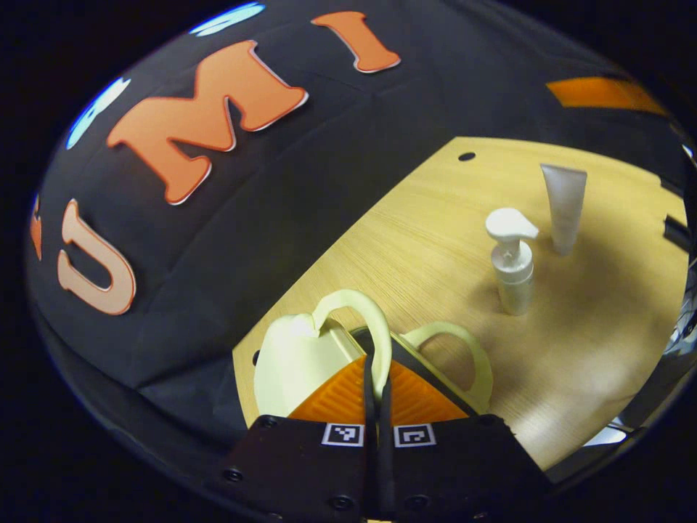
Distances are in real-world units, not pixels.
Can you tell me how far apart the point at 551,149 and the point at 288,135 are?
0.62 m

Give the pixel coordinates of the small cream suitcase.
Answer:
(295, 355)

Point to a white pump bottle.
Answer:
(513, 265)

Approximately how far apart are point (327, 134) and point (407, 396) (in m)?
0.51

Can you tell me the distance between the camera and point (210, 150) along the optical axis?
350mm

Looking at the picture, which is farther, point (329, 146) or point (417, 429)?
point (329, 146)

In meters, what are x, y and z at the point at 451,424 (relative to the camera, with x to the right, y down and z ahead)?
(0.035, 0.067, 0.058)

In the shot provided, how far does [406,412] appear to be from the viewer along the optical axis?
0.08m

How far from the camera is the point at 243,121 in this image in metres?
0.35

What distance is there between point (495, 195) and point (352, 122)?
34.2 cm

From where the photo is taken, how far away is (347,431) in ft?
0.20

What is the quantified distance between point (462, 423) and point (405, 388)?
43mm

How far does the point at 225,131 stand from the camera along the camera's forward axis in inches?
13.48

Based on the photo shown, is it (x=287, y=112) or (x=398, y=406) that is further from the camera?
(x=287, y=112)

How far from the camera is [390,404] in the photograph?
8.3cm

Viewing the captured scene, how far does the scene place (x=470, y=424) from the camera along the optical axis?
0.06m

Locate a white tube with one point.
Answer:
[563, 203]

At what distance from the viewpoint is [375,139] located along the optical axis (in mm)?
455

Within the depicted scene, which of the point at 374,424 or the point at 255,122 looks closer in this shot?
the point at 374,424

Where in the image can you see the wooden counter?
[420,240]

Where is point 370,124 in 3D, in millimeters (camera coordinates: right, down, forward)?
(39, -342, 428)
